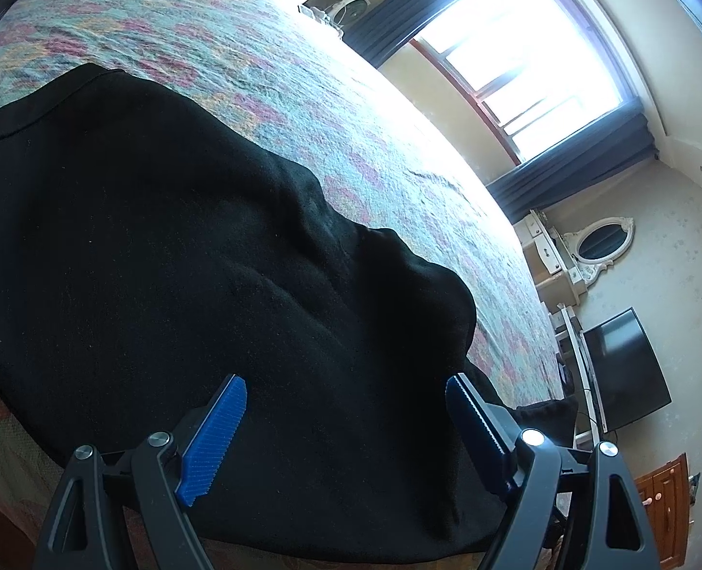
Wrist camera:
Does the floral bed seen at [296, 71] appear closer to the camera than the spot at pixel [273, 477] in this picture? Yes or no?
No
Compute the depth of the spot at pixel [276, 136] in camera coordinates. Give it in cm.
~26.7 cm
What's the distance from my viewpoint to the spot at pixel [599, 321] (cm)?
~180.9 cm
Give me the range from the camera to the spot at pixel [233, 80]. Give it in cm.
~27.0 cm
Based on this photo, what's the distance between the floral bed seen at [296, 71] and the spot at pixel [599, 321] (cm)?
~265.2 cm
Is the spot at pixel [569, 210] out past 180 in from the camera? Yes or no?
No
